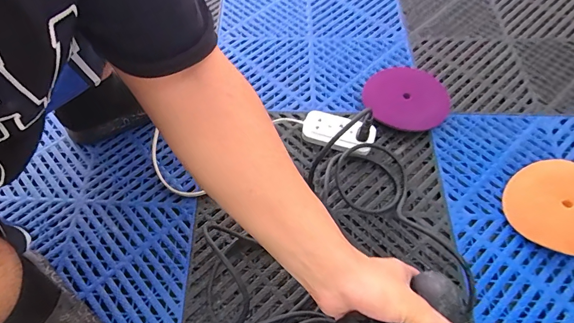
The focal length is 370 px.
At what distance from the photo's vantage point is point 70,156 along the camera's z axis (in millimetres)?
619

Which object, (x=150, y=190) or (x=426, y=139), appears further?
(x=426, y=139)

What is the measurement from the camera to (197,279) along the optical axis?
52.7 cm

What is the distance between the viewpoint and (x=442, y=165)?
66.5 centimetres

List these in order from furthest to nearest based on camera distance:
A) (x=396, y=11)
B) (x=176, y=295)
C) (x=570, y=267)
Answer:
(x=396, y=11), (x=570, y=267), (x=176, y=295)

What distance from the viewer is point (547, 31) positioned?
2.884 feet

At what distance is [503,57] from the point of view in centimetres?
80.6

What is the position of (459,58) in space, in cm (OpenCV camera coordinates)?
(33.9, -20.5, 81.4)

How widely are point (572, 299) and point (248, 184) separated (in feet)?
1.701

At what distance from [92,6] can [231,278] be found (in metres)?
0.409

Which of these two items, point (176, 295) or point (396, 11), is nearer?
point (176, 295)

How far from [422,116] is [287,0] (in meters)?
0.434

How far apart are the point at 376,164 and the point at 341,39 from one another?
0.308 meters

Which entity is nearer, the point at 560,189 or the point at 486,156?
the point at 560,189

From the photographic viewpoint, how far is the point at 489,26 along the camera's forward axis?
873 mm

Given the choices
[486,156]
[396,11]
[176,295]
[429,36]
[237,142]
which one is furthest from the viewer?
[396,11]

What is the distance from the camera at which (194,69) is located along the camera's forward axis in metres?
0.312

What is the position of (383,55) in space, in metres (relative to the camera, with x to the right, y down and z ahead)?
(0.184, -0.207, 0.773)

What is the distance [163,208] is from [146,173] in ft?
0.253

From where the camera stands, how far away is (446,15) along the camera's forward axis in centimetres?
88.5

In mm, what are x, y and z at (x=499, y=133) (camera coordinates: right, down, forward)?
(361, -45, 703)

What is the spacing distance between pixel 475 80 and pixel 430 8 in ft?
0.767

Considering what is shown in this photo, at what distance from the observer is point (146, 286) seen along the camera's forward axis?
513 millimetres
